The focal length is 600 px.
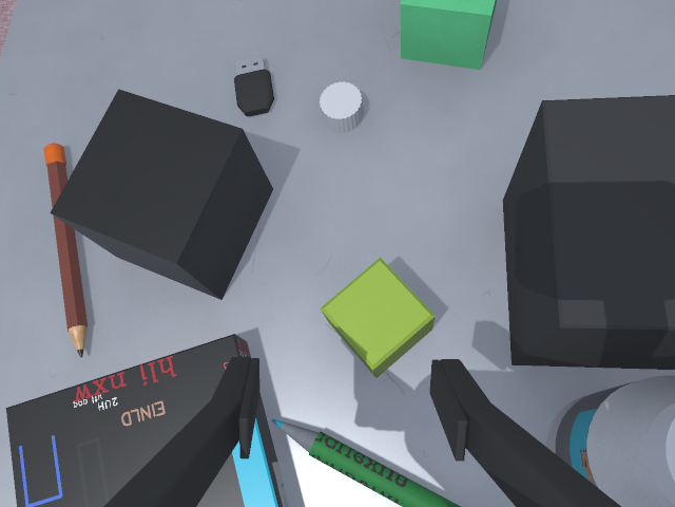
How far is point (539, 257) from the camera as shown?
0.644 ft

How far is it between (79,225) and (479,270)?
164 millimetres

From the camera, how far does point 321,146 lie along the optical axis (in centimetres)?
28.7

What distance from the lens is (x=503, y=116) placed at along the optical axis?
11.10 inches

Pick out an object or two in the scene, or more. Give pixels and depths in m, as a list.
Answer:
- cap (342, 107): 0.278 m
- plug (253, 87): 0.293 m
- box (129, 429): 0.234 m
- pencil (66, 251): 0.275 m
- bottle (658, 443): 0.153 m
- block (379, 317): 0.228 m

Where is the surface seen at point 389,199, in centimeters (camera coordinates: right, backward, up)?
(2.4, -27.6, 2.5)

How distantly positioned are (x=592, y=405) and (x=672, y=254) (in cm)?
5.5

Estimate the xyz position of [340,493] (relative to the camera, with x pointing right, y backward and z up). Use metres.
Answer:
(0.001, -0.240, -0.095)

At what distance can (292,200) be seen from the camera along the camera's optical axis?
281 mm

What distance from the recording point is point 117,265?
0.919 feet

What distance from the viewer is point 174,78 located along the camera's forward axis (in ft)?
1.01

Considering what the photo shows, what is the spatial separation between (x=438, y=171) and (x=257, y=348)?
0.373 feet

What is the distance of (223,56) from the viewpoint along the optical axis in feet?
1.01

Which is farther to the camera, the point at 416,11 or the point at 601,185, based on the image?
the point at 416,11

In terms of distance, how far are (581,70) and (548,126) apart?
0.383 feet

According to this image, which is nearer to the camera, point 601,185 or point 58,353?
point 601,185

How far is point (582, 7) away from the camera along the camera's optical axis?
295mm
